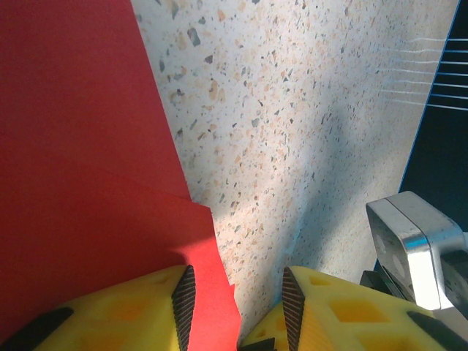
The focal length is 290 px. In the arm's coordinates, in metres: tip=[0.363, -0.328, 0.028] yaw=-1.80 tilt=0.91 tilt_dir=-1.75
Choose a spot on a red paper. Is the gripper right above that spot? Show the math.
Red paper: pixel (83, 230)
Spot straight below the gripper: (205, 260)
Gap right in the picture ≈ -0.036 m
Gap up in the picture ≈ 0.032 m
Picture right, in the arm's axes = (cos(yaw), sin(yaw)) = (cos(-1.80), sin(-1.80)) = (-0.227, -0.974)
Picture up, in the arm's axes = (-sin(yaw), cos(yaw)) = (0.974, -0.227)
Move = gap right * picture right + gap up * picture up = -0.036 * (-0.227, -0.974) + 0.032 * (0.974, -0.227) = (0.039, 0.028) m
Goal = tip + move = (0.363, -0.328) + (0.039, 0.028) = (0.402, -0.300) m
Distance to move = sqrt(0.039^2 + 0.028^2) = 0.048 m
Lined up (within 0.02 m)? 0.048 >= 0.02, so no
